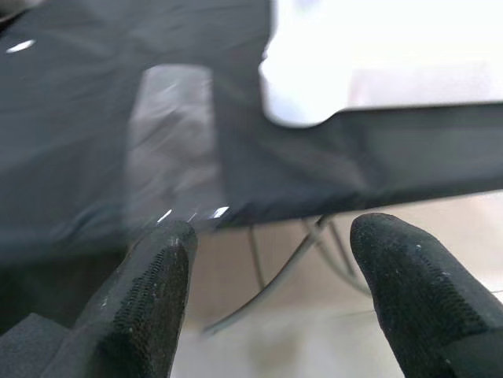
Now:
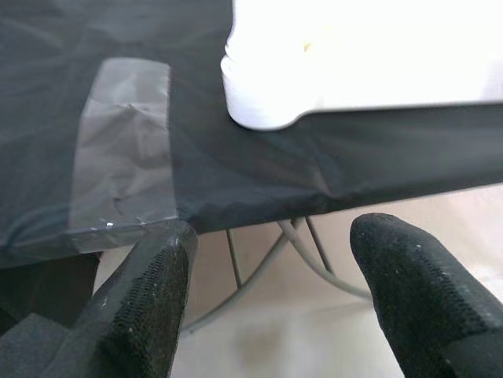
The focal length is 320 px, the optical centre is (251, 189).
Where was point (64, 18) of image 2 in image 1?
[107, 29]
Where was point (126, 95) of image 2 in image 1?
[171, 99]
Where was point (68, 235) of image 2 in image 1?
[126, 227]
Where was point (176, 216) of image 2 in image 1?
[224, 211]
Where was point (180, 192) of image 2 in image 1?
[227, 189]
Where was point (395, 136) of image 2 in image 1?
[430, 138]
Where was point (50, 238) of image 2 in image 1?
[110, 228]
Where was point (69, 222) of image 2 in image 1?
[127, 214]
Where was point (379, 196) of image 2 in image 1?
[415, 195]
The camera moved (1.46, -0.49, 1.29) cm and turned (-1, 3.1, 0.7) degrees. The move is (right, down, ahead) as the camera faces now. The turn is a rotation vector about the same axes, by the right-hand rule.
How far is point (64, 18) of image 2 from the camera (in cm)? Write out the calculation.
Same point in image 1: (107, 29)
Lens distortion: small
Corrected for the turn = (107, 29) rotated by (1, -3.1, -0.7) degrees = (82, 19)
Shift in x = 82 - 64 = 18 px
Pixels from centre = 82 - 251 = -169 px
Depth = (focal length × move right - pixels from centre × move ahead) / shift = (320 × 1.46 - (-169) × 1.29) / 18 = (467.2 - (-218.01)) / 18 = 685.21 / 18 = 38.1 cm
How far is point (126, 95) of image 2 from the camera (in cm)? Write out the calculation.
Same point in image 1: (171, 99)
Lens distortion: small
Corrected for the turn = (171, 99) rotated by (1, -3.1, -0.7) degrees = (151, 93)
Shift in x = 151 - 126 = 25 px
Pixels from centre = 151 - 251 = -100 px
Depth = (focal length × move right - pixels from centre × move ahead) / shift = (320 × 1.46 - (-100) × 1.29) / 25 = (467.2 - (-129)) / 25 = 596.2 / 25 = 23.8 cm
